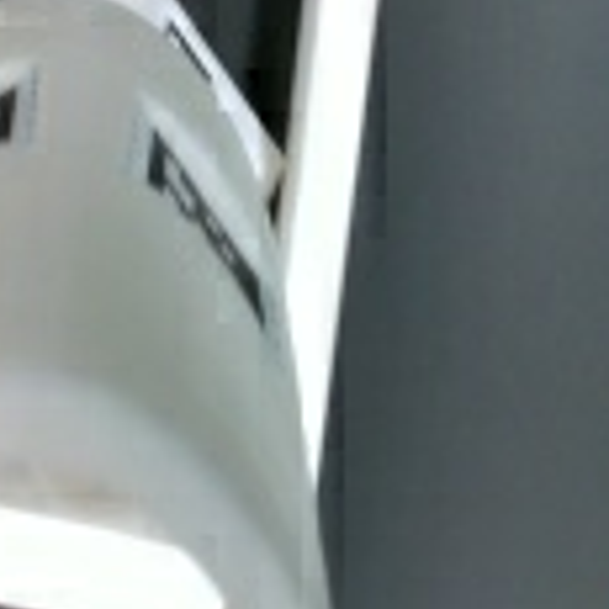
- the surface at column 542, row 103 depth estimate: 34.3 centimeters
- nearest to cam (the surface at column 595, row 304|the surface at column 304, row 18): the surface at column 304, row 18
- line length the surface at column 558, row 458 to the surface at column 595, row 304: 4.0 centimeters
